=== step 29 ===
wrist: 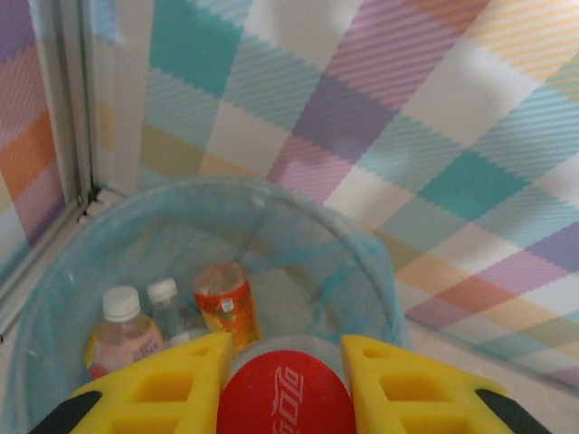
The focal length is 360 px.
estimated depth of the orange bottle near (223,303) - 36.5 cm
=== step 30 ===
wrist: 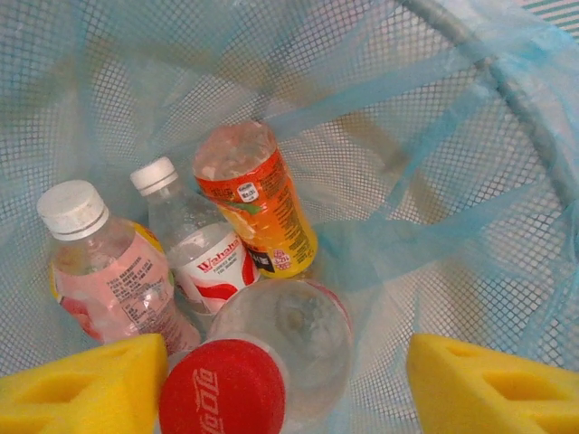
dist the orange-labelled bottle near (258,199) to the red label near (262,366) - 16.3 cm
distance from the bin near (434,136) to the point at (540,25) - 6.2 cm
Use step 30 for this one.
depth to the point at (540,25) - 13.8 cm
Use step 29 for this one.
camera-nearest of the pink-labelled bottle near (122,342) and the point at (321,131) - the pink-labelled bottle near (122,342)
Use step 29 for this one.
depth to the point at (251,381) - 7.4 cm
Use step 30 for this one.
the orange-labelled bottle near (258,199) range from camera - 23.5 cm
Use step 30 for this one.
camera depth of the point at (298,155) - 26.2 cm
